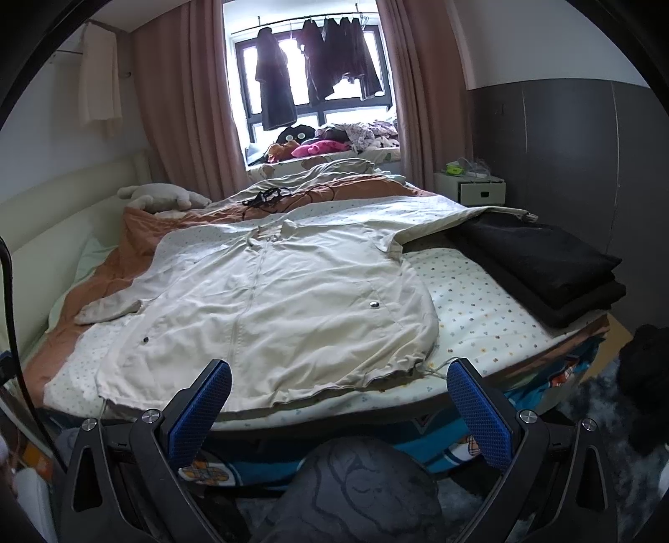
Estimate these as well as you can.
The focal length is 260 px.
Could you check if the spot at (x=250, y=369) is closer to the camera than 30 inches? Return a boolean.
true
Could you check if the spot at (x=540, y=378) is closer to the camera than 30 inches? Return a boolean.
true
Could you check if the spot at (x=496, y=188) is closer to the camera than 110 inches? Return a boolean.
true
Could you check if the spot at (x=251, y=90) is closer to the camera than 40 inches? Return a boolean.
false
